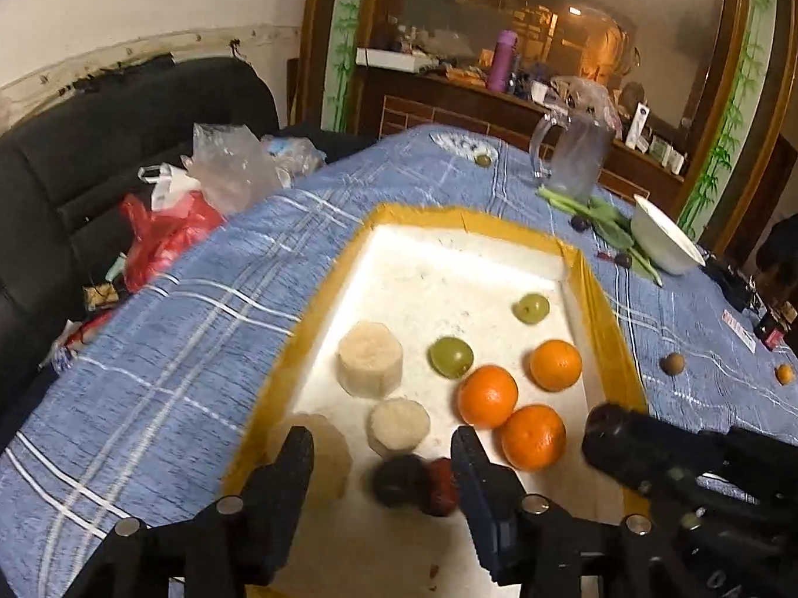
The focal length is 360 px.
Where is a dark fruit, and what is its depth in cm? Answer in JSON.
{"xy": [402, 479], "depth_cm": 15.2}
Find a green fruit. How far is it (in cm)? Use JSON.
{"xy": [451, 356], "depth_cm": 20.6}
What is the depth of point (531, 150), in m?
0.441
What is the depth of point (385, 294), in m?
0.261
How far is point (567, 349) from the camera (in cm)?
20.9
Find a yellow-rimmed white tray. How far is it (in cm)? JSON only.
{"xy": [369, 574], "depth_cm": 13.3}
